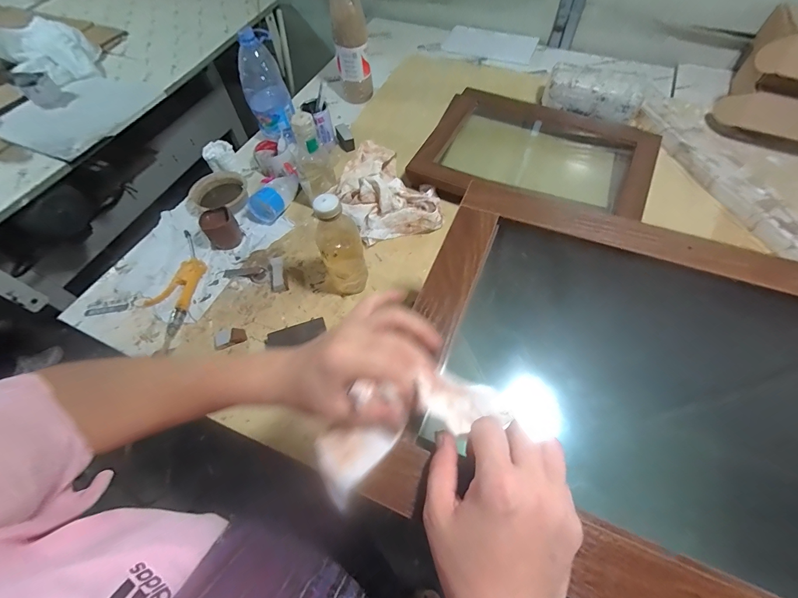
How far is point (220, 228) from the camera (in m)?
0.70
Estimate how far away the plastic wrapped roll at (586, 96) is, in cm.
85.7
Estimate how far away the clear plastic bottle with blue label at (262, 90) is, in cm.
84.2
